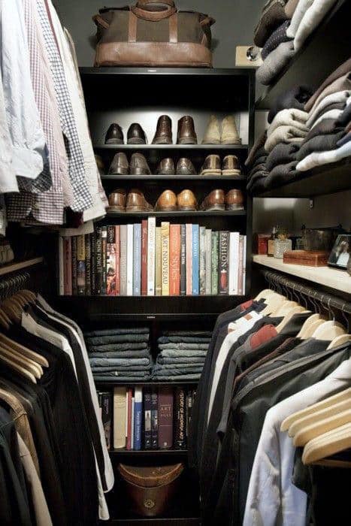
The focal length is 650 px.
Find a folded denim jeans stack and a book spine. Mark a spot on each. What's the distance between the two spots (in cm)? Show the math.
Folded denim jeans stack: pixel (119, 354), depth ≈ 255.8 cm
Book spine: pixel (151, 255), depth ≈ 252.5 cm
Difference across the image ≈ 40.7 cm
Depth difference = 255.8 - 252.5 = 3.3 cm
Straight-line distance = √(difference across the image² + depth difference²) = √(40.7² + 3.3²) = 40.8 cm
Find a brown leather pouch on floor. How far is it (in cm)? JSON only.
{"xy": [150, 487], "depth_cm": 253.2}
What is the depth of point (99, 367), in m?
2.545
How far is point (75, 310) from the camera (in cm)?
260.9
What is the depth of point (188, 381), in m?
2.545
